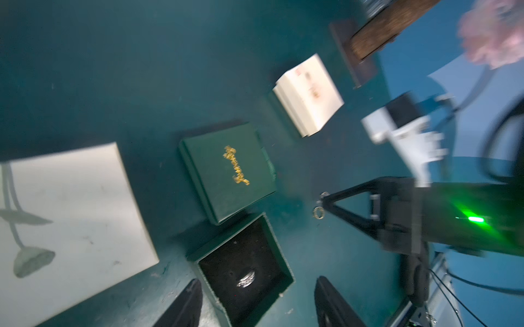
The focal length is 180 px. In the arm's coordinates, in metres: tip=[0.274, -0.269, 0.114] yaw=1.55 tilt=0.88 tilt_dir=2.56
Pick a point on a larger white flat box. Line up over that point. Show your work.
Larger white flat box: at (70, 226)
Where the gripper would land: (211, 253)
Offset right in the picture ≈ -0.091 m
Offset up in the picture ≈ 0.023 m
Picture right, in the arm's axes = (cos(yaw), sin(yaw)) = (cos(1.55), sin(1.55)) = (0.021, 1.000)
Picture up, in the arm's axes = (-sin(yaw), cos(yaw)) = (-1.000, 0.021)
Move = offset right * picture right + offset up * picture up = -0.091 * (0.021, 1.000) + 0.023 * (-1.000, 0.021) = (-0.025, -0.091) m
Target = tip + move = (0.274, -0.269) + (-0.025, -0.091) = (0.249, -0.360) m
Distance to move = sqrt((-0.025)^2 + (-0.091)^2) = 0.094 m
Lined up already (within 0.02 m)? 0.094 >= 0.02, so no
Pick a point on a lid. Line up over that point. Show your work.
Lid: at (227, 170)
Where the gripper would land: (211, 253)
Offset right in the picture ≈ 0.011 m
Offset up in the picture ≈ 0.072 m
Picture right, in the arm's axes = (cos(yaw), sin(yaw)) = (cos(1.55), sin(1.55)) = (0.021, 1.000)
Picture up, in the arm's axes = (-sin(yaw), cos(yaw)) = (-1.000, 0.021)
Move = offset right * picture right + offset up * picture up = 0.011 * (0.021, 1.000) + 0.072 * (-1.000, 0.021) = (-0.072, 0.013) m
Target = tip + move = (0.274, -0.269) + (-0.072, 0.013) = (0.202, -0.256) m
Distance to move = sqrt((-0.072)^2 + 0.013^2) = 0.073 m
Lined up already (within 0.02 m)? 0.073 >= 0.02, so no
